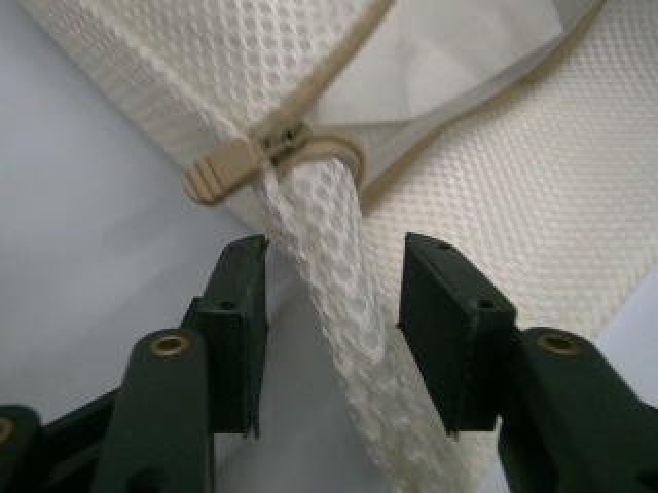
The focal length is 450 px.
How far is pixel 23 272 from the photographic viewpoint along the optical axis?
11.0 cm

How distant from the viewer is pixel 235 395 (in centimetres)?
7.4

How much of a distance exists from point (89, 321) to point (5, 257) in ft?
0.102

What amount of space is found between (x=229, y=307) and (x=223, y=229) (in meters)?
0.056

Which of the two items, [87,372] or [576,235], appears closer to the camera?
[87,372]

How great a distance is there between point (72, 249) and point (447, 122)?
131 mm

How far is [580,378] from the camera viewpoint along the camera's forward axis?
62mm

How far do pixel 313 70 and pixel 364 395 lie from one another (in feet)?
0.204

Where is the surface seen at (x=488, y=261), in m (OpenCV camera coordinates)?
(0.045, 0.004, 0.131)

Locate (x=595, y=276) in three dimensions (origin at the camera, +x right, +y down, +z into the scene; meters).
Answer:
(0.086, 0.010, 0.154)

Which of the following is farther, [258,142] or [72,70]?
[72,70]

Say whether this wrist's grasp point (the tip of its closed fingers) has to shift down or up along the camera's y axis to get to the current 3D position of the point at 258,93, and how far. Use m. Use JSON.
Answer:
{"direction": "up", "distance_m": 0.037}

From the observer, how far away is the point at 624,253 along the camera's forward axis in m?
0.161

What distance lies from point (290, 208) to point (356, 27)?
0.122ft

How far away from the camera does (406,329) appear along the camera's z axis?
98mm

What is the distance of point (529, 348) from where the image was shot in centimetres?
6.8

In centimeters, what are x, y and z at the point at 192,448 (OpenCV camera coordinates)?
(-1.5, 2.2, 4.8)

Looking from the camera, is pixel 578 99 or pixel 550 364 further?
pixel 578 99

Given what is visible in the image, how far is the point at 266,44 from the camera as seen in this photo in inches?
3.39

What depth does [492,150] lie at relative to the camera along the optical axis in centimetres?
16.0

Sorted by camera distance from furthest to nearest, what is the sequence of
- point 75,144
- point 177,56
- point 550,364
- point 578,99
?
point 578,99
point 75,144
point 177,56
point 550,364

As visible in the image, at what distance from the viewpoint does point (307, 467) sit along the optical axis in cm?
11.0

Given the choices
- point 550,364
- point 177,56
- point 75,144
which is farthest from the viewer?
point 75,144

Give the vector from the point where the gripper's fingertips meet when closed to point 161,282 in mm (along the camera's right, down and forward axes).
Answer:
(-45, 3, 3)

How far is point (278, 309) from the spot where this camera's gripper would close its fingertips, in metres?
0.026

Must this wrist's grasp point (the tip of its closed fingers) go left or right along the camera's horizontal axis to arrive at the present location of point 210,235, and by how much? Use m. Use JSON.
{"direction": "left", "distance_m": 0.034}

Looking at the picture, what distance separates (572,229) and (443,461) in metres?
0.102
